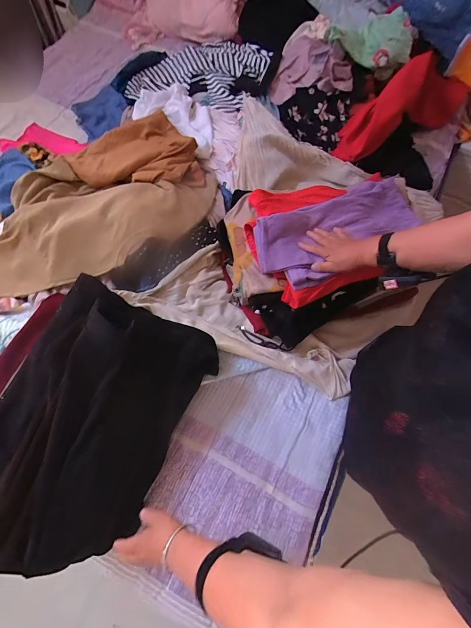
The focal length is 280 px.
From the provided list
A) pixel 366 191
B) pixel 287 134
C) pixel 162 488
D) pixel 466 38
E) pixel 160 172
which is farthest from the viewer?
pixel 466 38

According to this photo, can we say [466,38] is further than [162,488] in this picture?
Yes

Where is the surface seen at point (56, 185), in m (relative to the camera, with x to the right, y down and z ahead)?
(-0.557, -0.400, 0.859)

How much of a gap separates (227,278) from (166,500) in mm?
596

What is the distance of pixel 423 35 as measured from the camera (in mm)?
1181

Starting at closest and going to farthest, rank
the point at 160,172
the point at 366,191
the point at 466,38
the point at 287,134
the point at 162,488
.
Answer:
the point at 162,488 < the point at 366,191 < the point at 160,172 < the point at 287,134 < the point at 466,38

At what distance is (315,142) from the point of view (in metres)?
1.046

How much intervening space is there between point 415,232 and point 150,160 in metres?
0.799

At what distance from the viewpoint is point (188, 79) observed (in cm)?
114.7

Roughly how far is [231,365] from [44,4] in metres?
2.384

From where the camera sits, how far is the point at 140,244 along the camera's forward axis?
776mm

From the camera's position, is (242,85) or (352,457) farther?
(242,85)

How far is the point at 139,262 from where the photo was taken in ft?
2.563

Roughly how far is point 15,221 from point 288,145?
897mm

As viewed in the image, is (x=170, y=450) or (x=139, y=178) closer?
(x=170, y=450)

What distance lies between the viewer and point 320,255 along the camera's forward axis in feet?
2.170

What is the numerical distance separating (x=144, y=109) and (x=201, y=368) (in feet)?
3.448

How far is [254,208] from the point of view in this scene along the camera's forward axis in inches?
29.48

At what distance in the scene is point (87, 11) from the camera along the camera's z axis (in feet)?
5.305

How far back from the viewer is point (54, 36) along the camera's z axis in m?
1.700

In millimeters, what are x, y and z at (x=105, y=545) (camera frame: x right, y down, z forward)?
(-269, 481, 573)

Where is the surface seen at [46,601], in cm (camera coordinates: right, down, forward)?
(-73.4, 111.8, 107.2)

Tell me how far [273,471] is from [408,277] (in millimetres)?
548
